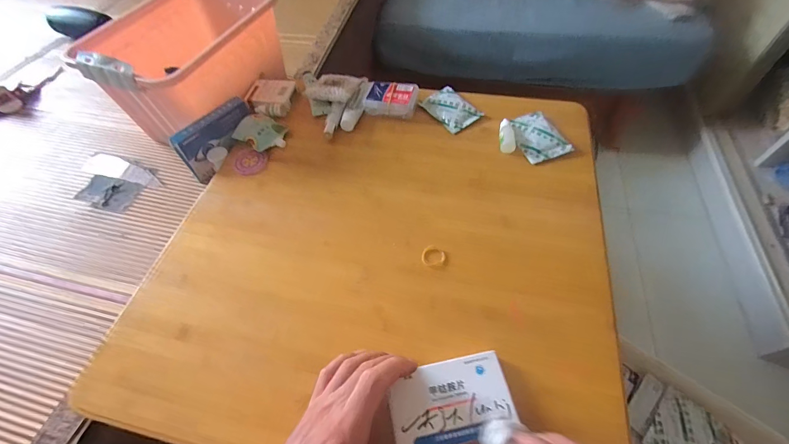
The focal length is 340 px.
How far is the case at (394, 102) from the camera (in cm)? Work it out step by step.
Edges: (365, 97), (416, 101)
Physical size ~ 8.8 cm
Size in pixels = sqrt((416 - 365)**2 + (101 - 97)**2) = 51 px
Distance = focal length * physical size / size in pixels = 340 * 8.8 / 51 = 58.7 cm
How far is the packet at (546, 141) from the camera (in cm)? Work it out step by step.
Edges: (511, 120), (574, 150)
Physical size ~ 10.9 cm
Size in pixels = sqrt((574 - 511)**2 + (150 - 120)**2) = 70 px
Distance = focal length * physical size / size in pixels = 340 * 10.9 / 70 = 52.9 cm
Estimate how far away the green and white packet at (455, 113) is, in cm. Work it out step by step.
Edges: (432, 93), (469, 126)
Physical size ~ 8.4 cm
Size in pixels = sqrt((469 - 432)**2 + (126 - 93)**2) = 50 px
Distance = focal length * physical size / size in pixels = 340 * 8.4 / 50 = 57.1 cm
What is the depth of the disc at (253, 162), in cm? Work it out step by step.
Edges: (233, 162), (268, 162)
Physical size ~ 5.5 cm
Size in pixels = 268 - 233 = 35 px
Distance = focal length * physical size / size in pixels = 340 * 5.5 / 35 = 53.4 cm
